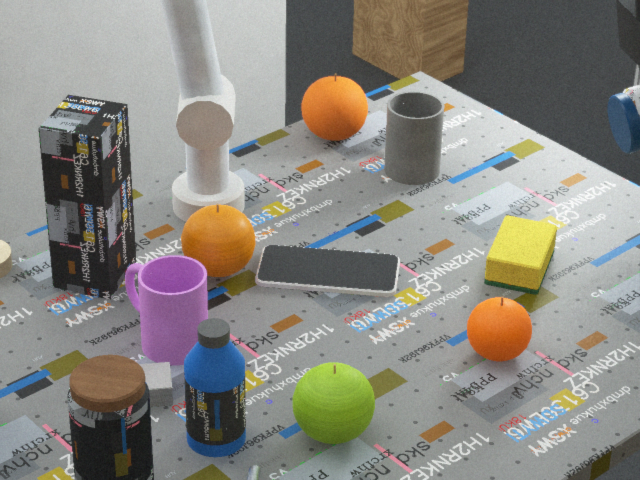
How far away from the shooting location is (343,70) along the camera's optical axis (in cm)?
362.4

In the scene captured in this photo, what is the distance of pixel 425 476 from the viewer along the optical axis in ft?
5.01

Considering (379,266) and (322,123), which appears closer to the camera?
(379,266)

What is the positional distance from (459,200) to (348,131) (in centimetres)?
17.9

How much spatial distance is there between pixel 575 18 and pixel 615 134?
2.07 metres

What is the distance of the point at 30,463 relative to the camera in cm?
153.2

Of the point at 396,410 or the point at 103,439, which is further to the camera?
the point at 396,410

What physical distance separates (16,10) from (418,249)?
2.107 feet

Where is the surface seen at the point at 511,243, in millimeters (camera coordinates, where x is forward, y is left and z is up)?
(1794, -214, -4)

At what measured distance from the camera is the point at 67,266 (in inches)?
68.71

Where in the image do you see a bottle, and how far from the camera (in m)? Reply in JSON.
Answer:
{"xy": [215, 392], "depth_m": 1.500}

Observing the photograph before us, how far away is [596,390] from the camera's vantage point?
5.377 feet

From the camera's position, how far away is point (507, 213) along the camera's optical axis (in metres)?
1.91

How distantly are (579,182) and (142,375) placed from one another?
753 millimetres

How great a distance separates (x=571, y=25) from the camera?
3.83 m

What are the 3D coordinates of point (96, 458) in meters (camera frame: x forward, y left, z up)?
(1.429, 0.199, -0.194)

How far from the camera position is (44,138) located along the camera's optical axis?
5.446ft

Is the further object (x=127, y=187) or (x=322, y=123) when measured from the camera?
(x=322, y=123)

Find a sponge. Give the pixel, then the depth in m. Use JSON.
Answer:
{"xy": [520, 255], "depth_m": 1.774}
